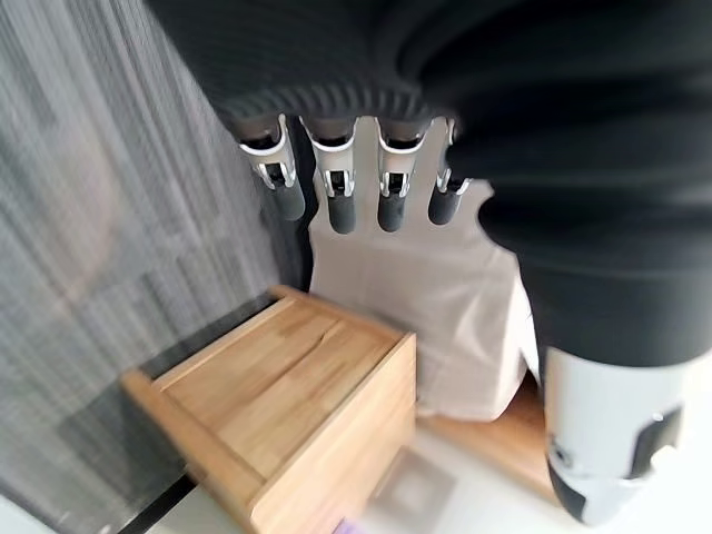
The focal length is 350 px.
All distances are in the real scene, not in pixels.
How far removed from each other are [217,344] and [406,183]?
60.1cm

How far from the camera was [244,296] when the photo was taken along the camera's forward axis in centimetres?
75.5

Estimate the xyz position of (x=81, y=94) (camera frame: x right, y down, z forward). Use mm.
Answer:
(-373, -256, 460)

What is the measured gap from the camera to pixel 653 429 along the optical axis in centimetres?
6.7

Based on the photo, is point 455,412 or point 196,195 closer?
point 196,195

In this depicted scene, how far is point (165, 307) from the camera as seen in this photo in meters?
0.630

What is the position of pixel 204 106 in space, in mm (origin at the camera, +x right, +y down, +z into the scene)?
(-264, -299, 579)

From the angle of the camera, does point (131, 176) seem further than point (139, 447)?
No

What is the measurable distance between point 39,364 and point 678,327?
70.9 cm

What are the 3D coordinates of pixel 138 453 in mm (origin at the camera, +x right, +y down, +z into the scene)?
(-437, 323, 677)

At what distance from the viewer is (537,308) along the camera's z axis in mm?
71

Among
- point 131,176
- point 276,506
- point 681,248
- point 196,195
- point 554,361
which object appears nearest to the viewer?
point 681,248

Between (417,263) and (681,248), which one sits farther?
(417,263)

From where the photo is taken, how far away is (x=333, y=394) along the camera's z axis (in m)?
0.549

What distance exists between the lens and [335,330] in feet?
2.218

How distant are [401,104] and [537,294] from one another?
45 millimetres

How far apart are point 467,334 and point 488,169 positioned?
57.9 cm

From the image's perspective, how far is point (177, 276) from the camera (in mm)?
630

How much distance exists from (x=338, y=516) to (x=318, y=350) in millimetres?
295

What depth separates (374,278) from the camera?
2.155 feet

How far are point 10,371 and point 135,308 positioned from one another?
174 millimetres

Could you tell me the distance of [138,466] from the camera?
68.6 cm

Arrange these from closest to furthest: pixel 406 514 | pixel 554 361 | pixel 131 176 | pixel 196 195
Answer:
1. pixel 554 361
2. pixel 131 176
3. pixel 196 195
4. pixel 406 514
